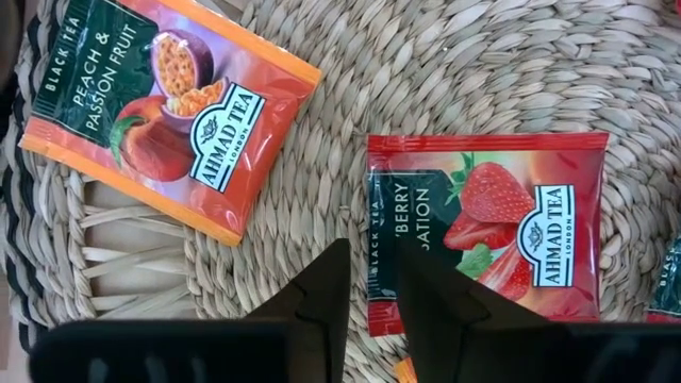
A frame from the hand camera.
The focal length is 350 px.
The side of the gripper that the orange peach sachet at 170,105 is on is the left.
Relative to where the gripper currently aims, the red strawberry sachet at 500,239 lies 4.1 cm to the right and 0.4 cm up.
